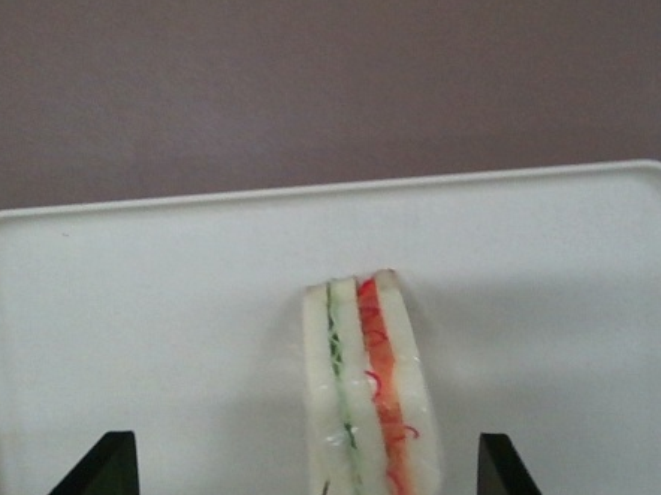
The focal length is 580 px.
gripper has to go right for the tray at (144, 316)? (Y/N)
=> N
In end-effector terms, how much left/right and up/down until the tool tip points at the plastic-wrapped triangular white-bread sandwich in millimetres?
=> Right 20 millimeters, then down 33 millimeters
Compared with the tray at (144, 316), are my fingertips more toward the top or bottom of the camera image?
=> Bottom
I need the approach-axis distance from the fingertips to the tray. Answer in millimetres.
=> 134 millimeters
